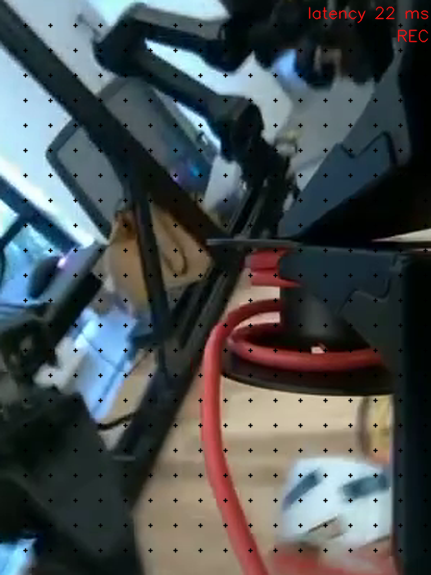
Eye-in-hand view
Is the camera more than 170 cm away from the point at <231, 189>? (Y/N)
N
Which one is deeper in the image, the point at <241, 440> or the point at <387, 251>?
point at <241, 440>
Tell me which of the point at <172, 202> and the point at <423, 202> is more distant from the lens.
point at <172, 202>
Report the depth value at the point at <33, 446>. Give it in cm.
20.8
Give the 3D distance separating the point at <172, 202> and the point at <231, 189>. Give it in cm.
37.7
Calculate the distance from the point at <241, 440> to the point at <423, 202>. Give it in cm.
43.0
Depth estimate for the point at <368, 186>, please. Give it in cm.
6.3
